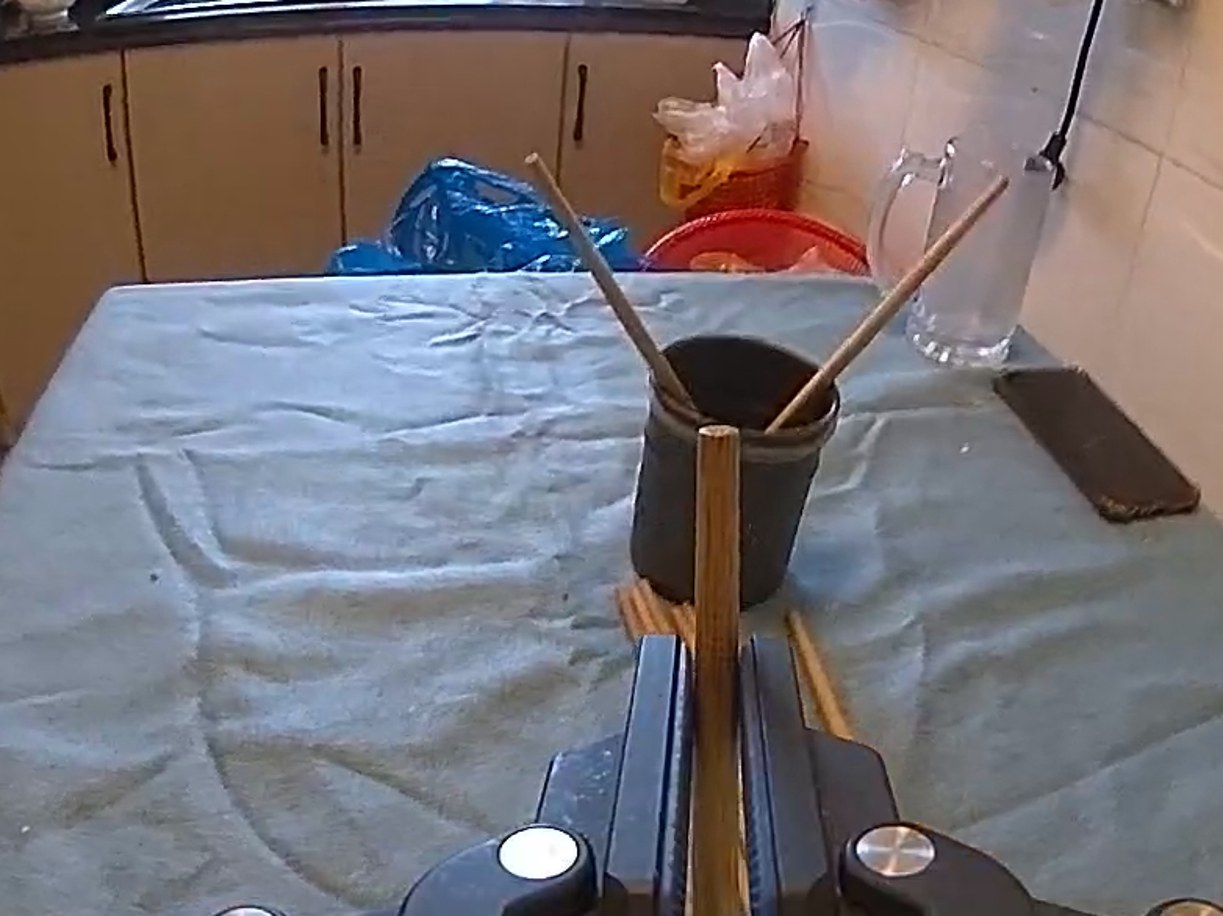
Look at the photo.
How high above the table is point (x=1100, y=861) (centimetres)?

0.0 cm

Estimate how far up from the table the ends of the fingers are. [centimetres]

19.9 cm

